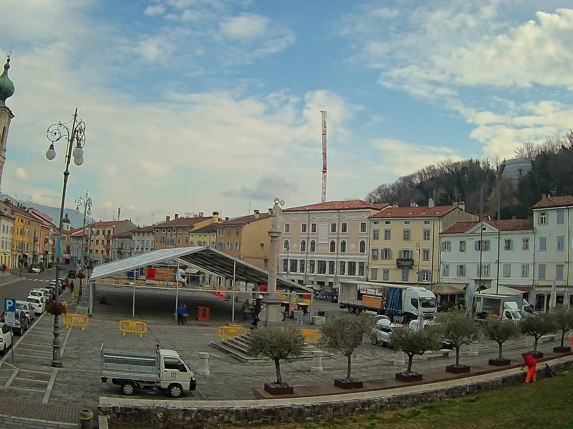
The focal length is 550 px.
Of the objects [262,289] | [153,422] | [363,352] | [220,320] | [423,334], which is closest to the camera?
[153,422]

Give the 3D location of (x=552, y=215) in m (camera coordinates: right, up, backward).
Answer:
(25.59, -0.13, -51.83)

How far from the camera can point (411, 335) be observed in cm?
2080

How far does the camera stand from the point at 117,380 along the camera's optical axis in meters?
18.1

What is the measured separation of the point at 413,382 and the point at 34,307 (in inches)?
1079

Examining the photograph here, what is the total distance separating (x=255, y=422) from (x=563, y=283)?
143 ft

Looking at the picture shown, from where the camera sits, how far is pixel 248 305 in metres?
45.4

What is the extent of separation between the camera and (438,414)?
1674 cm

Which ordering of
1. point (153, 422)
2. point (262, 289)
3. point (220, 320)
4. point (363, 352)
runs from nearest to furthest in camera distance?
point (153, 422) → point (363, 352) → point (220, 320) → point (262, 289)

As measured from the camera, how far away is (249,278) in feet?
152

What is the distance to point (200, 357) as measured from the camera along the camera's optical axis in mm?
22385

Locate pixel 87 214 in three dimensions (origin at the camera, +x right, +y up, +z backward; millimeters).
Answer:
(-18170, 41, -50603)

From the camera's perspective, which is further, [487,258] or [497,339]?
[487,258]

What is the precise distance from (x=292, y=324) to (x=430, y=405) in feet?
68.9

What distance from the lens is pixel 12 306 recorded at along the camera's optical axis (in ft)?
79.9

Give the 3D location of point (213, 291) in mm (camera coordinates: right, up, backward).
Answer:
(-4764, -5071, -36032)

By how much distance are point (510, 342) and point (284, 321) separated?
1590 centimetres

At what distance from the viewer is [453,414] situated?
16720 mm

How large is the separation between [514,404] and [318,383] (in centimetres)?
693

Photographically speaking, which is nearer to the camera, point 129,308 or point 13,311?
point 13,311

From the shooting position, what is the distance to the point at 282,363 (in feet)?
82.5

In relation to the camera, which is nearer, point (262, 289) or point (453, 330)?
point (453, 330)

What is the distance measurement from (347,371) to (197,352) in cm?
803
